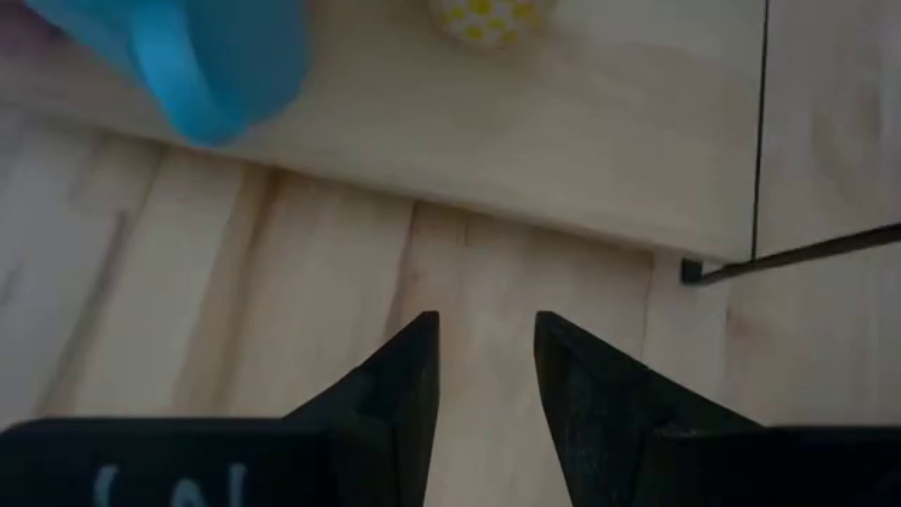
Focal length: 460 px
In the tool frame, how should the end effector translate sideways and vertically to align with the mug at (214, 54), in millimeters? left: 82 mm, up: 66 mm
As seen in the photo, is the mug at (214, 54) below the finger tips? no
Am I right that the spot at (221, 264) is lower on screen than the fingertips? no
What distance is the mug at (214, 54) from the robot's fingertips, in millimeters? 117 mm
